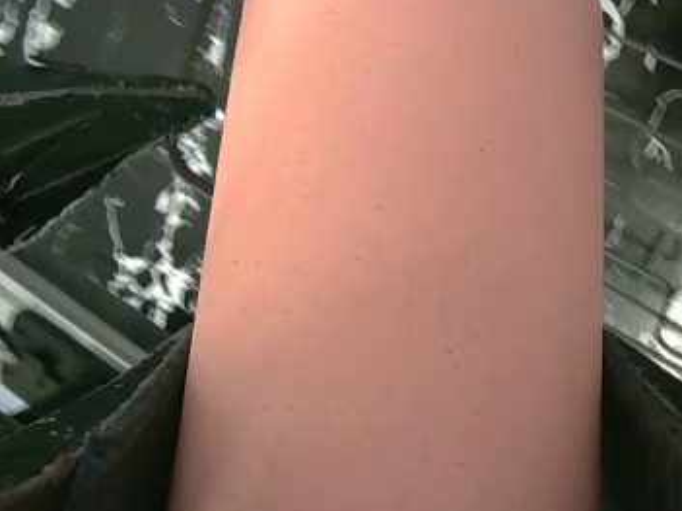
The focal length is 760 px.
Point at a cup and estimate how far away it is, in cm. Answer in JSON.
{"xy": [403, 230], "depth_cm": 10.8}
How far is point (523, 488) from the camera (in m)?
0.099
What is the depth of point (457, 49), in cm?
12.1
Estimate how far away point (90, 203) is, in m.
0.516
